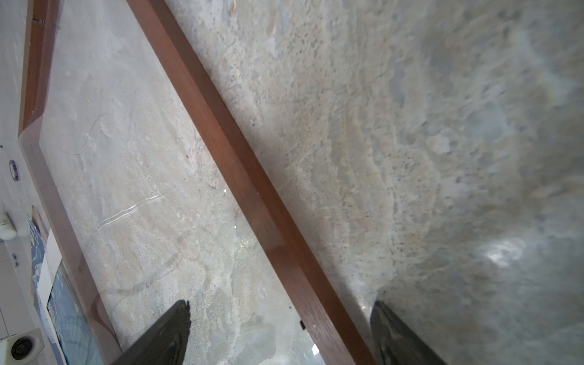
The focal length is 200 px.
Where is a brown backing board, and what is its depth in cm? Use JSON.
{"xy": [331, 328], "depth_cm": 9.9}
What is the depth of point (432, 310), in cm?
8.4
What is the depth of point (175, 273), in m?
0.177
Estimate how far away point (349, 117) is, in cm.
8.9
